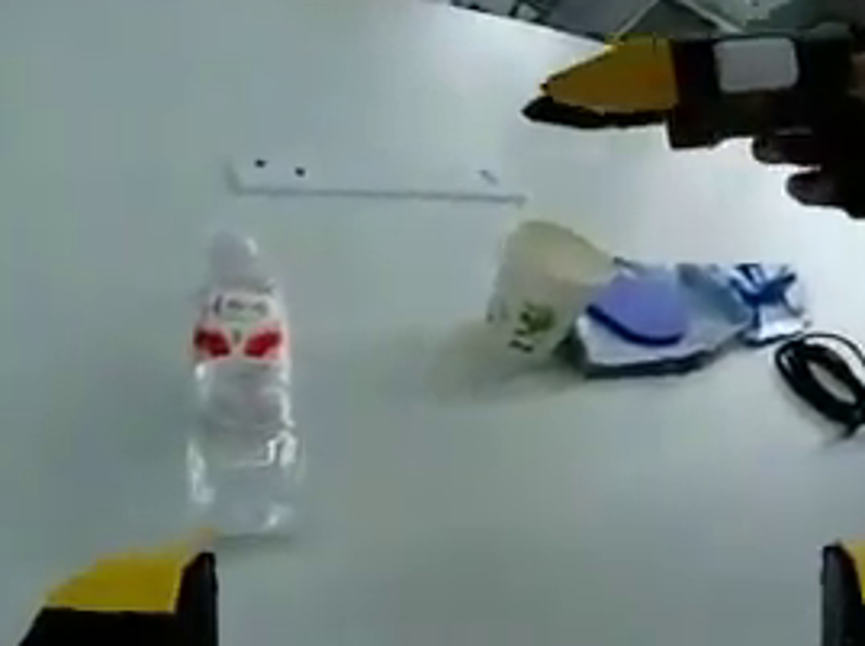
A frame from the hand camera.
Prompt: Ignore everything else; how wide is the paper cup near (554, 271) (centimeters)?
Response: Best guess: 5.8cm.

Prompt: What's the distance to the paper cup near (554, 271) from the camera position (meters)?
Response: Its depth is about 0.426m.

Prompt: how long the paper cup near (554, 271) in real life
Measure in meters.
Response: Maybe 0.089m.

